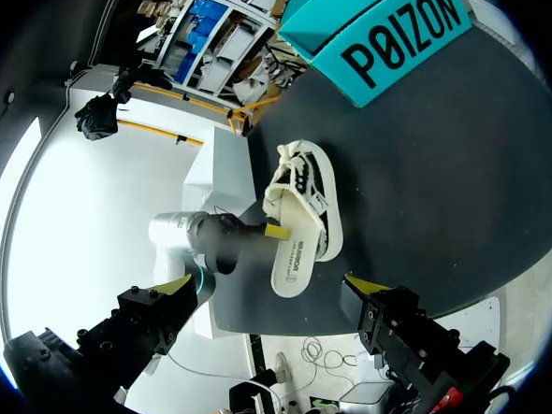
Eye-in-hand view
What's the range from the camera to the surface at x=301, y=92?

510 mm

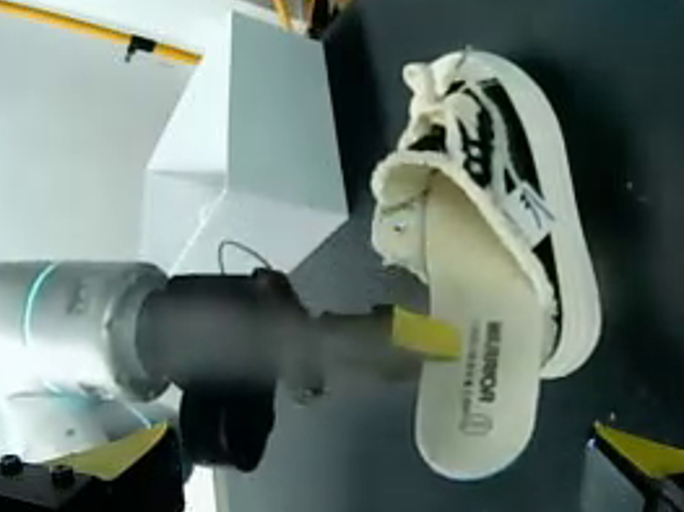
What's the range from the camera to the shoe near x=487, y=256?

313 mm

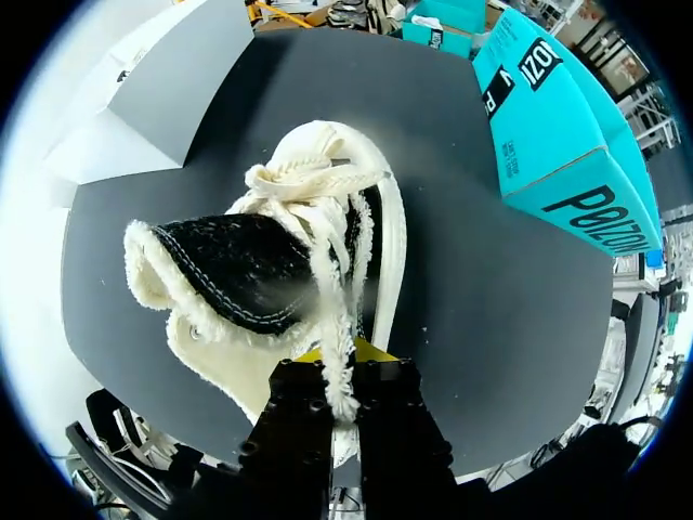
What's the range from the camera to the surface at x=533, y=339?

206 mm

